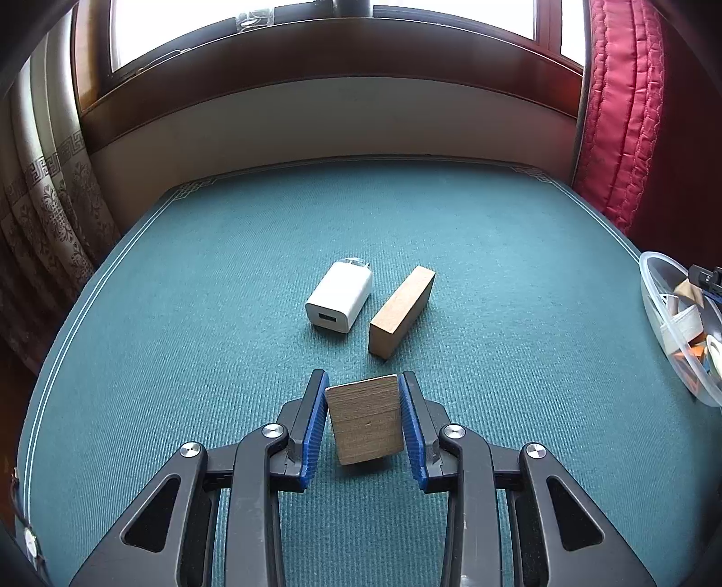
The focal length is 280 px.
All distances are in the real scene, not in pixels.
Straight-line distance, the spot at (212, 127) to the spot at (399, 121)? 33.2 centimeters.
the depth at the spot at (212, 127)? 36.4 centimeters.
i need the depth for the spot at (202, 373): 15.3 centimeters.
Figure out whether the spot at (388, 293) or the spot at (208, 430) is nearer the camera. The spot at (208, 430).
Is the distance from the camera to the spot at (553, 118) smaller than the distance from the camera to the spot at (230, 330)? No.
